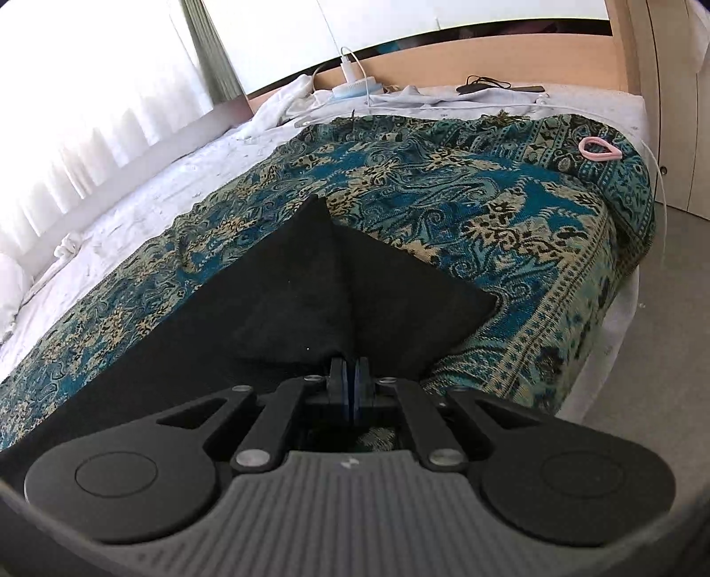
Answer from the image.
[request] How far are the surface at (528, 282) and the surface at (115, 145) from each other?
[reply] Approximately 1.798 m.
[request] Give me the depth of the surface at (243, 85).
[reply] It's about 1.378 m away.
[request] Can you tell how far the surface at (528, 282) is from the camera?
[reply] Estimated at 0.168 m.
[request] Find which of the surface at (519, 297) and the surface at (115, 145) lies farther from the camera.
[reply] The farther one is the surface at (115, 145).
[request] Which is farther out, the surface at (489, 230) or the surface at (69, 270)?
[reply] The surface at (69, 270) is further.
